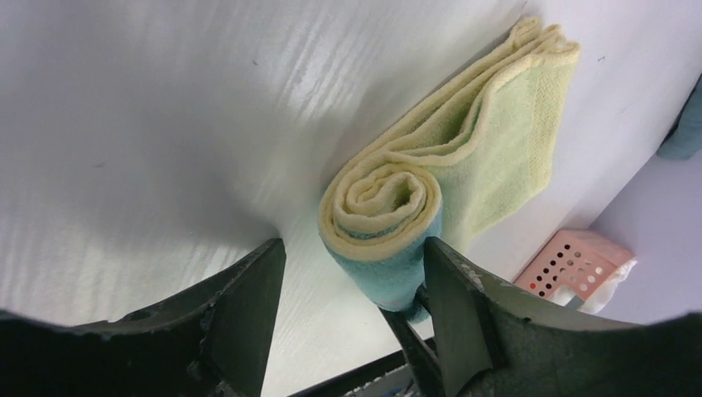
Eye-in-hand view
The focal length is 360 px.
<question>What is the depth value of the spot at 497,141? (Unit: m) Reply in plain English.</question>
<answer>The scene depth at the spot at 497,141 is 0.173 meters.</answer>
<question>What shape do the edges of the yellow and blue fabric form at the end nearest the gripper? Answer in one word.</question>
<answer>Spiral</answer>
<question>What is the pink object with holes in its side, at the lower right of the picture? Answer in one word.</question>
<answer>Basket</answer>
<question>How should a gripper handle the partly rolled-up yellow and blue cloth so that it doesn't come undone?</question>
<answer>Hold the rolled end snugly from both sides and keep its layers together while moving it.</answer>
